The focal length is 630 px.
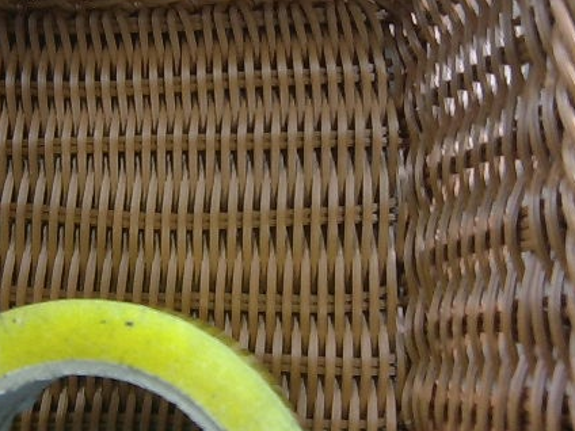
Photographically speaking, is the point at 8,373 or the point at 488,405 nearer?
the point at 8,373

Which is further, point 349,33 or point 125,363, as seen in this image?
point 349,33

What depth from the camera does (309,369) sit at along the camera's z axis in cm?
19.1

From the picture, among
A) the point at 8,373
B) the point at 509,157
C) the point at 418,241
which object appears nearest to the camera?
the point at 8,373

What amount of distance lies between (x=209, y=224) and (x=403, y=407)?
0.256ft

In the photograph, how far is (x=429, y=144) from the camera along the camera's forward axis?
0.188 meters

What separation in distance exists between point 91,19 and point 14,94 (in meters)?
0.036

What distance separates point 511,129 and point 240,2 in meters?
0.098

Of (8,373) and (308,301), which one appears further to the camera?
(308,301)

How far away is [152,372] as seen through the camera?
12.6cm

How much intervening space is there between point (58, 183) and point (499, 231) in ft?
0.434

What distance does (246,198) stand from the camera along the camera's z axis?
0.196m

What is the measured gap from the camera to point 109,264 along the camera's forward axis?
0.196m

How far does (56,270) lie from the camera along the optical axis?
0.195 metres

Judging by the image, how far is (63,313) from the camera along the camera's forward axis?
0.127 metres

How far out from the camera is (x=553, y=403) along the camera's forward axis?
0.142m

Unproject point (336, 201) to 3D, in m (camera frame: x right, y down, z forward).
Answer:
(0.015, -0.004, 0.196)

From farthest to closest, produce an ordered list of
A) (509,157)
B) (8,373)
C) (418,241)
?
1. (418,241)
2. (509,157)
3. (8,373)

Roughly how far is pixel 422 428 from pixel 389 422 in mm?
10

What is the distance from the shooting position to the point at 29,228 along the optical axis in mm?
199

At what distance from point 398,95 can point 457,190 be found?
0.042m

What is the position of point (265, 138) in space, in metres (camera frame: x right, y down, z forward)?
(-0.007, -0.024, 0.199)

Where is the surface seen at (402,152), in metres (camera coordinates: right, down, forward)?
(0.036, -0.020, 0.199)
